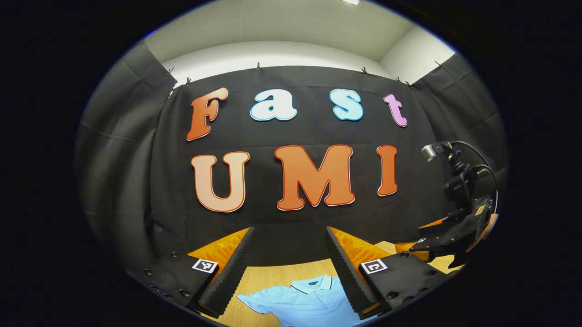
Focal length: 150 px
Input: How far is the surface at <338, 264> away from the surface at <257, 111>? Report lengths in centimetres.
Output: About 77.9 cm, straight-line.
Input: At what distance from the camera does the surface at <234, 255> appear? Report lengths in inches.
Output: Somewhere near 3.4 in.
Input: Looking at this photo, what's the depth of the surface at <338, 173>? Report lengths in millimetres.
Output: It's 660 mm away.
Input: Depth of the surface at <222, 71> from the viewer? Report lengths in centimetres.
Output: Somewhere near 77.4 cm.
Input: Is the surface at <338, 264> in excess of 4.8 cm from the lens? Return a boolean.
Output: True
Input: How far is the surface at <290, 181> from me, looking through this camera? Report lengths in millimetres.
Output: Estimated at 652 mm.
